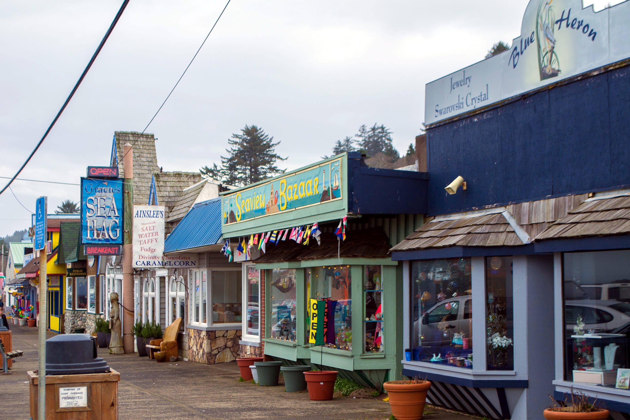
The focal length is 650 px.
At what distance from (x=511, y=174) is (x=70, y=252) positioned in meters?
28.7

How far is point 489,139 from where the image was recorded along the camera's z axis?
32.3 ft

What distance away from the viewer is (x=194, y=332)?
1903 centimetres

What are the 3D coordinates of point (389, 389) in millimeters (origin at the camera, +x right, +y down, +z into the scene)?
(1082, 2609, 9422)

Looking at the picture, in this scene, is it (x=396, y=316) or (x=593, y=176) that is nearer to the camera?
(x=593, y=176)

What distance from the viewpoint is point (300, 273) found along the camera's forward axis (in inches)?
525

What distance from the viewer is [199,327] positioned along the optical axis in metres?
18.6

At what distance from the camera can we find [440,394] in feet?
32.7

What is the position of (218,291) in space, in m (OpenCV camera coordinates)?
(-2.79, 2.35, 18.73)

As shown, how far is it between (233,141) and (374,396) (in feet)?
183

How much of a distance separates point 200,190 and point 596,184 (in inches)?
564

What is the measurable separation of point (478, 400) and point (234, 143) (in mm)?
58069

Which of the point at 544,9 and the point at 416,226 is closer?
the point at 544,9

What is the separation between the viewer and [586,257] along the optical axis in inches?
308

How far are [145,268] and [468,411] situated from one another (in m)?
15.5

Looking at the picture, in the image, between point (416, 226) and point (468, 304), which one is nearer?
point (468, 304)

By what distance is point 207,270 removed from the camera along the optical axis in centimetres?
1848

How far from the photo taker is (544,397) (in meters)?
8.45

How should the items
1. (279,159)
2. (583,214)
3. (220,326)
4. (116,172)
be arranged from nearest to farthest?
(583,214), (220,326), (116,172), (279,159)

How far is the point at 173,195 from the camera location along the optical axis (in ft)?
73.3

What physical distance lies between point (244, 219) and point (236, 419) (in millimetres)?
5445

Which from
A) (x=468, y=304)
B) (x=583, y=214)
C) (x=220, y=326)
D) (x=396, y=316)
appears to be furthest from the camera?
(x=220, y=326)

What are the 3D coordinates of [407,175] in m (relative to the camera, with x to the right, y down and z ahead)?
(1.56, -0.59, 10.96)
